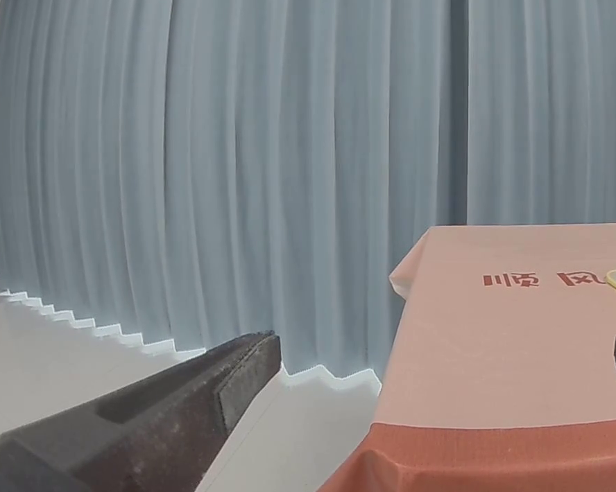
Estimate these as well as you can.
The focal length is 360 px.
closer one? the surface at (392, 1) / the surface at (610, 288)
the surface at (610, 288)
Estimate how far from the lens the surface at (233, 68) is. In feet, please.
4.2 ft
quick check: the surface at (448, 68) or the surface at (268, 226) closer to cam?
the surface at (448, 68)
Estimate the true distance between the surface at (229, 181) and the surface at (268, 226). In feet, please.
0.7 ft
Quick one: depth of the surface at (229, 181)? In feet, please.
4.6 ft
